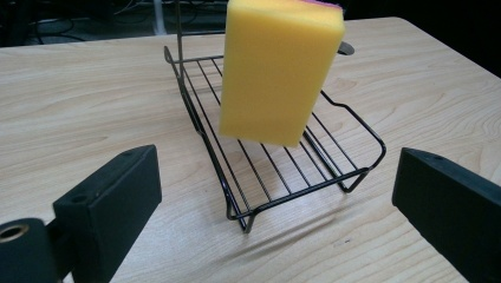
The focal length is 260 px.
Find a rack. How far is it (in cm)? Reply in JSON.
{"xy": [268, 173], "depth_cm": 24.7}
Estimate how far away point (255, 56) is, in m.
0.161
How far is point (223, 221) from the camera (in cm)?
21.0
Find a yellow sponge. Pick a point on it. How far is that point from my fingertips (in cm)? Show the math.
Where the fingertips would meet: pixel (273, 156), depth ≈ 11.2 cm
Yellow sponge: pixel (284, 32), depth ≈ 15.0 cm
Forward = object depth − fingertip depth = 15.0 − 11.2 = 3.8 cm
Right of the fingertips ≈ 1.0 cm
Down from the fingertips ≈ -7.1 cm
Total distance = √(forward² + right² + down²) = √(3.8² + 1.0² + (-7.1)²) = 8.1 cm
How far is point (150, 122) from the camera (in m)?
0.265
